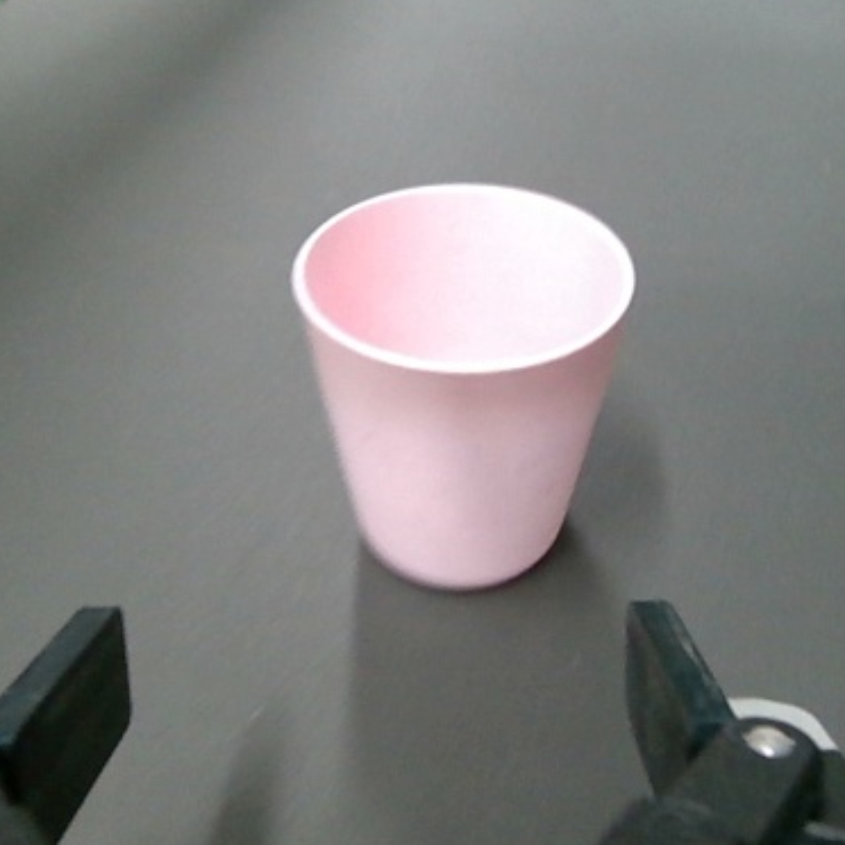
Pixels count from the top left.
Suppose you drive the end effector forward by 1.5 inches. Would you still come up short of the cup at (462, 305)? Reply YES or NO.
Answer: YES
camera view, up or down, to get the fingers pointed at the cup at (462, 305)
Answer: Up
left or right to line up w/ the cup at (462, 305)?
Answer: Right
